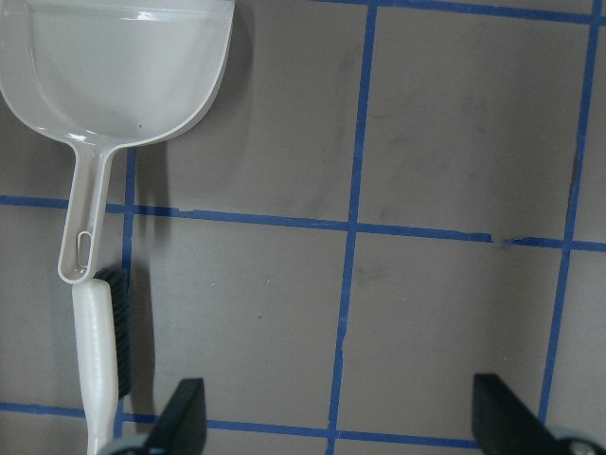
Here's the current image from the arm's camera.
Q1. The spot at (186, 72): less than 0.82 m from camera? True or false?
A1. True

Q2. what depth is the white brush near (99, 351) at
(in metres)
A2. 0.436

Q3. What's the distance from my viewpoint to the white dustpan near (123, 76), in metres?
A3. 0.467

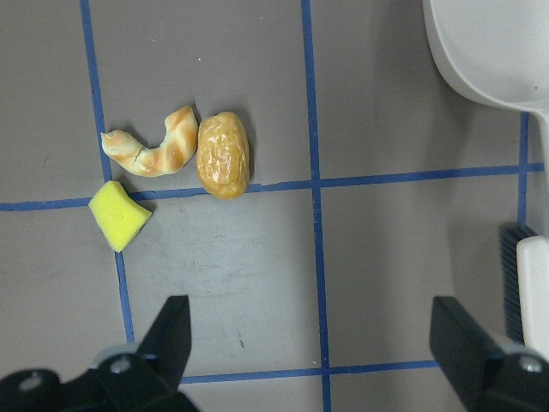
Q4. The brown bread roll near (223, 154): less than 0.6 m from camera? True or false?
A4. True

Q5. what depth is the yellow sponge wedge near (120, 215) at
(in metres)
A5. 0.430

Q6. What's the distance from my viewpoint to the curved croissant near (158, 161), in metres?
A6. 0.420

